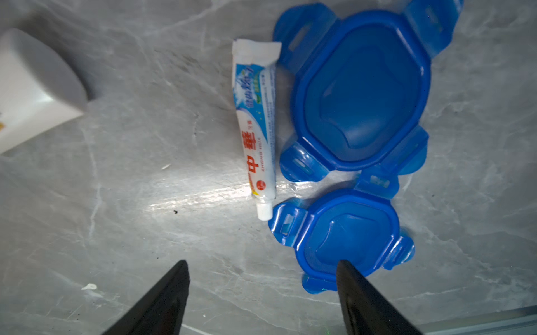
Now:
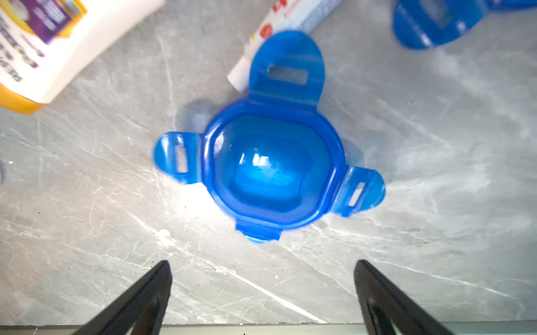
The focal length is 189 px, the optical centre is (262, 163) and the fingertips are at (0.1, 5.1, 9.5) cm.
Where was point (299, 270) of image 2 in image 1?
[223, 309]
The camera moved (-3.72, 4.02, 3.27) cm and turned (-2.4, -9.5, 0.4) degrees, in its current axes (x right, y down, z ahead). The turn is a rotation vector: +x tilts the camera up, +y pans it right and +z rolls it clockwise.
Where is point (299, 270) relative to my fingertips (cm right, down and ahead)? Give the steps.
In image 1: (223, 309)
Lens distortion: small
With the camera's turn undone = (223, 309) rotated by (2.4, 9.5, -0.4) degrees = (256, 294)
Disparity in x = 256 - 299 = -43 px
Pixels from centre = 256 - 262 = -6 px
Depth = (focal length * move right - pixels from centre * move ahead) / disparity = (189 * (-3.72) - (-6) * 3.27) / (-43) = (-703.08 - (-19.62)) / (-43) = -683.46 / (-43) = 15.9 cm
Right of the camera: about 3.1 cm
Down from the camera: about 8.5 cm
From the fingertips = (right, down, depth) - fingertips = (3.1, 8.5, 15.9) - (0.1, 5.1, 9.5) = (3.0, 3.4, 6.4) cm
Between the fingers? no
